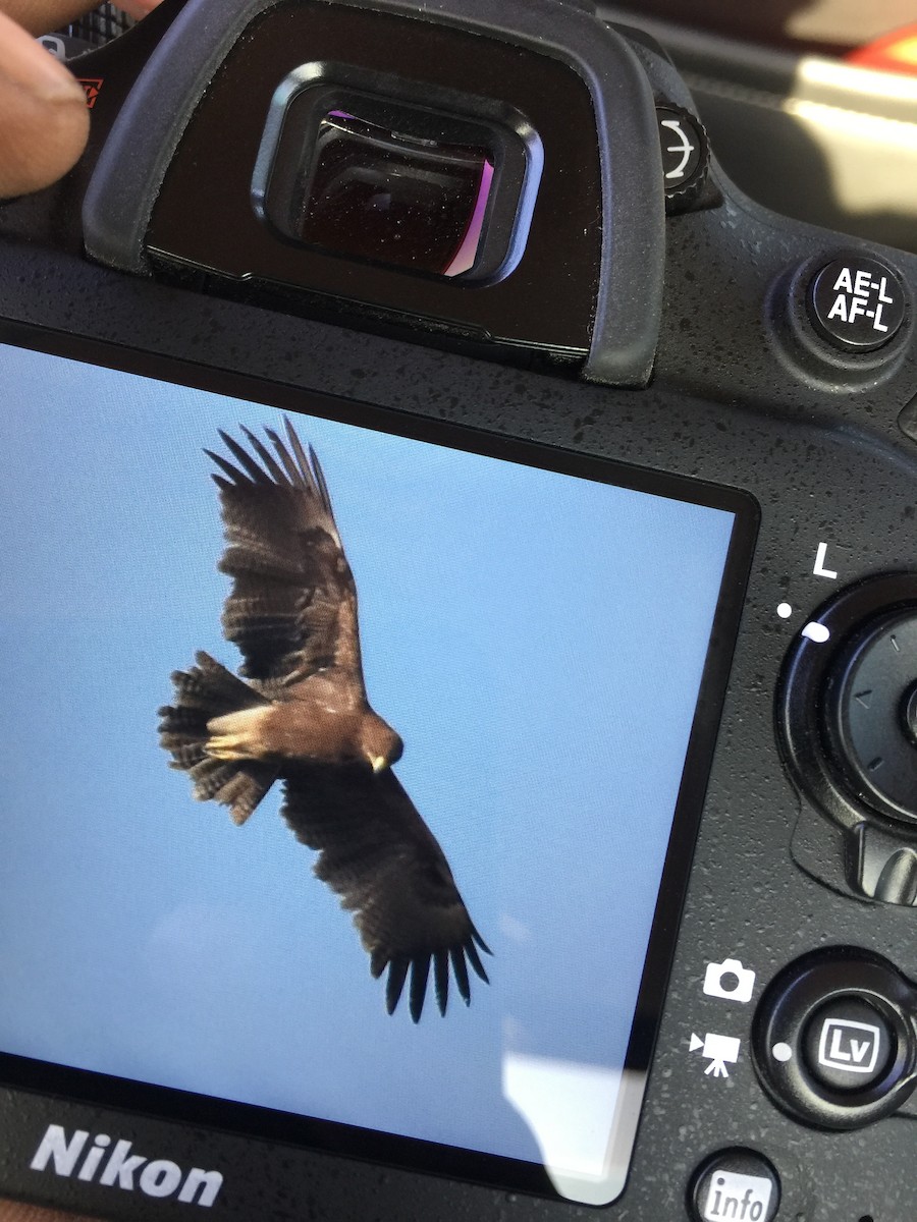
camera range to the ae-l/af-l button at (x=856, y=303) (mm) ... 124
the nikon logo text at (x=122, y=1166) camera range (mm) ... 120
